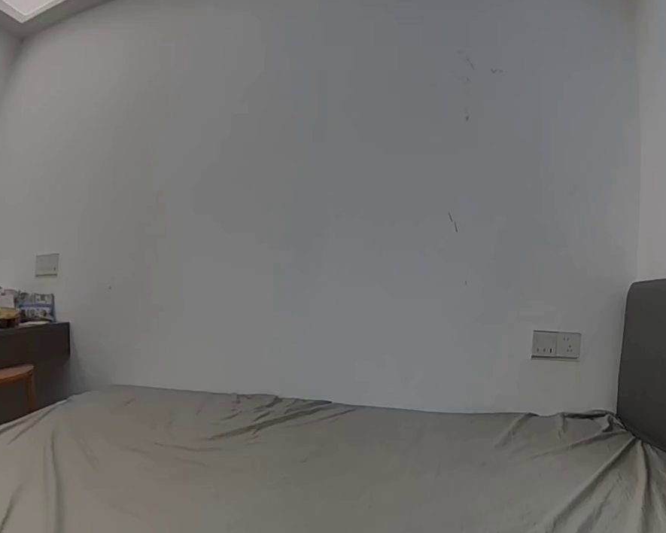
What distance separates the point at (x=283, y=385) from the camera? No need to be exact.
151 cm

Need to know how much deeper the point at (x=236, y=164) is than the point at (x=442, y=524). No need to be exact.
101 cm

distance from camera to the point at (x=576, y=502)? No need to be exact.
63 cm

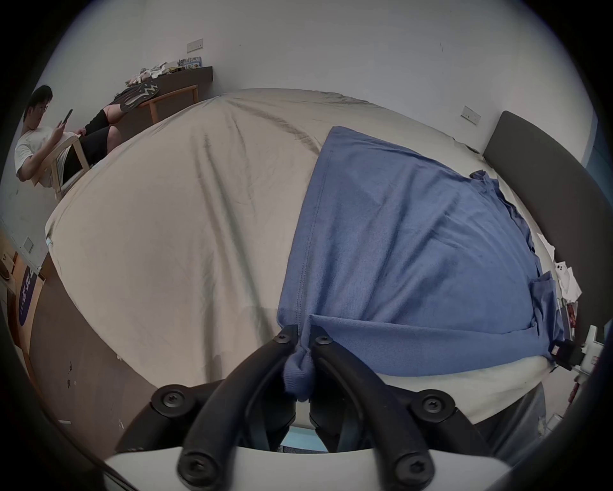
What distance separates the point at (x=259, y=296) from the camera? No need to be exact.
14 cm

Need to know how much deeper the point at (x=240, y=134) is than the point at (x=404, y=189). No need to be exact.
8 cm

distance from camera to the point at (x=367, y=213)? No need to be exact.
22 cm

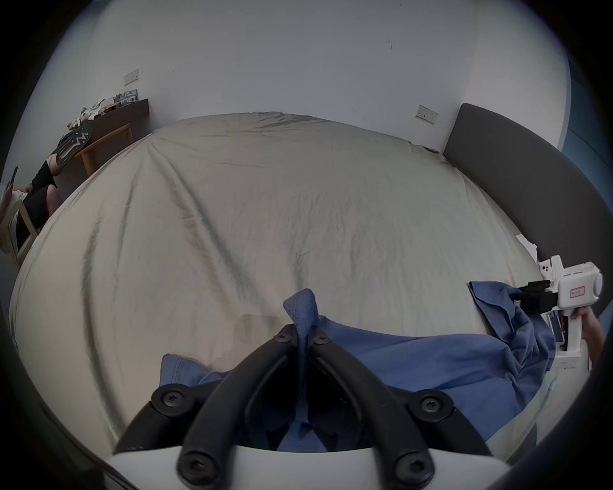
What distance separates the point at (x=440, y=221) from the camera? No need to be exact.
32 cm

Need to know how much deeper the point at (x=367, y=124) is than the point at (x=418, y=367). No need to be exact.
86 cm

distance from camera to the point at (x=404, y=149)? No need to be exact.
78 cm

